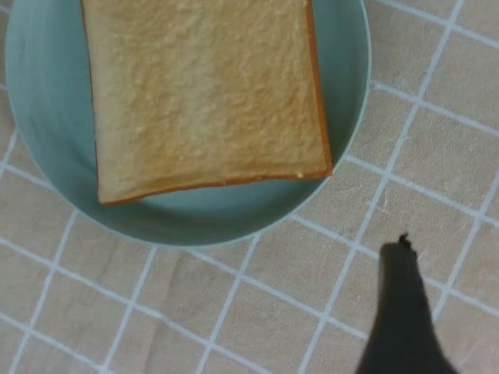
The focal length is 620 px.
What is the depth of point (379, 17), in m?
0.324
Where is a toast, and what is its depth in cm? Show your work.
Pixel: (209, 110)
Edges: (91, 85), (317, 57)
Size in pixels = sqrt((317 - 91)^2 + (85 - 57)^2) = 228 px
Physical size: about 10.8 cm
Distance from the camera = focal length * physical size / size in pixels = 620 * 10.8 / 228 = 29.4 cm
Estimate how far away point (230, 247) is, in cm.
32.9
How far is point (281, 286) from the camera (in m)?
0.326
